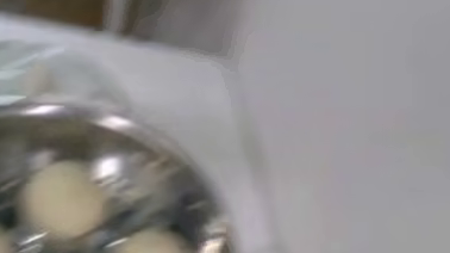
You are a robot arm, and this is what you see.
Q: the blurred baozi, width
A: Around 6.5 cm.
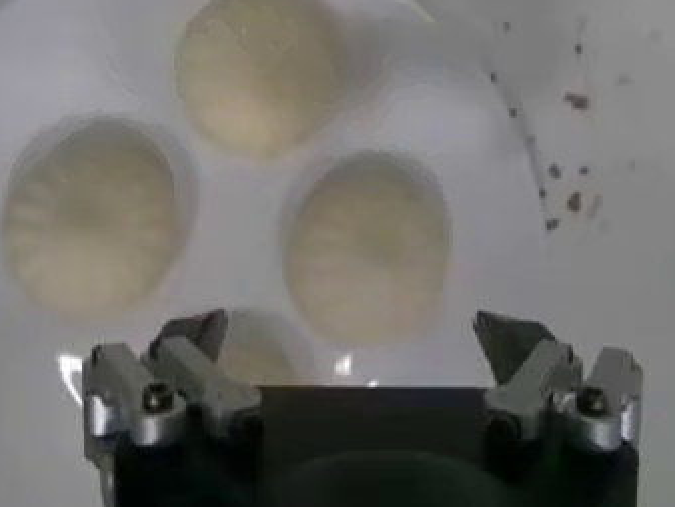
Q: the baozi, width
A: Around 8.4 cm.
